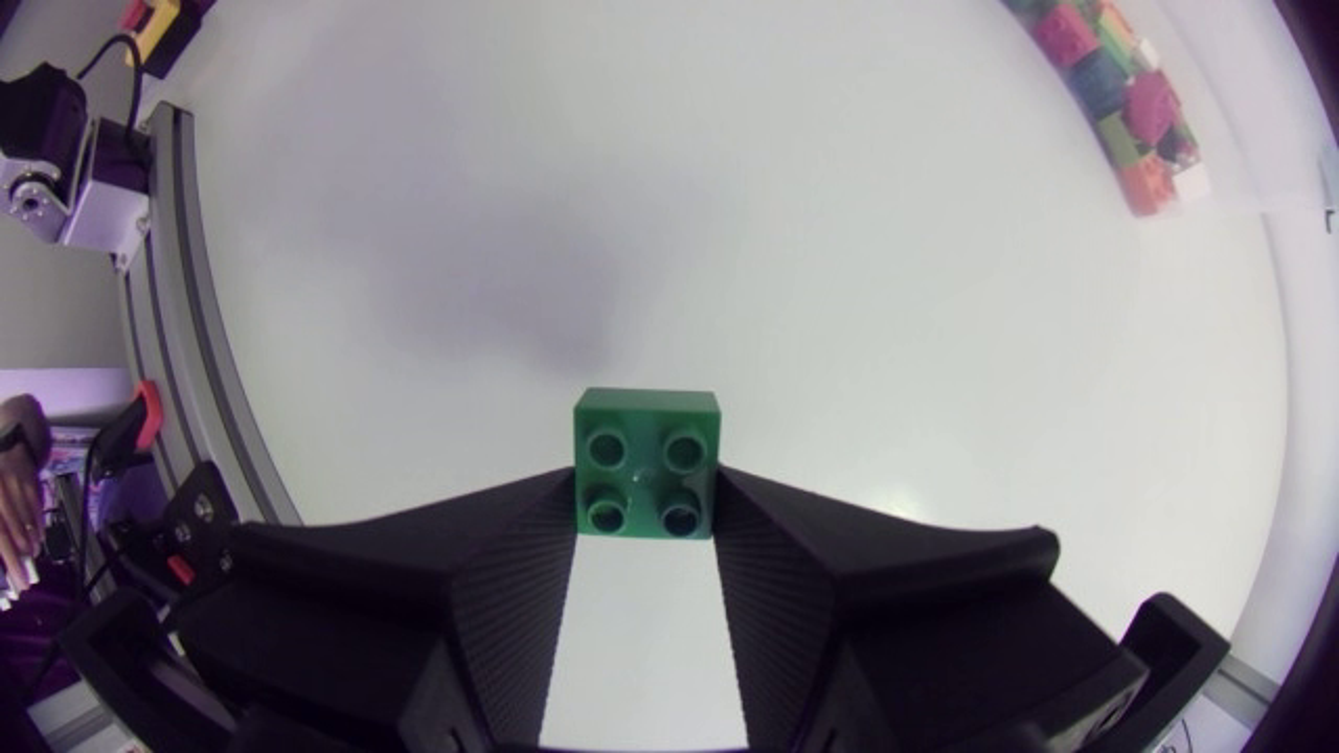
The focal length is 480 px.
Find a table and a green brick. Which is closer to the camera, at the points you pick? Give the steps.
Table: pixel (626, 189), depth ≈ 17.9 cm
Green brick: pixel (647, 461), depth ≈ 9.6 cm
Comparison: 9.6 < 17.9
Closer to the camera: green brick
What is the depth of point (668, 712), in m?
0.177
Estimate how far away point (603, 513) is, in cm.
9.8
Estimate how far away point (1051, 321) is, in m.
0.169
